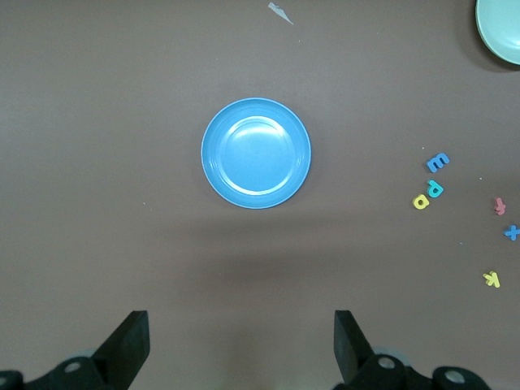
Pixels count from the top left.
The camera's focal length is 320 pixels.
Would you mind estimating how wide the blue plate at (255, 153) is, in centimeters? Return JSON.
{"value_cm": 19.6}
From this vantage point, how far off is the blue plate at (255, 153), in centimeters? Return JSON.
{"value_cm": 57.9}
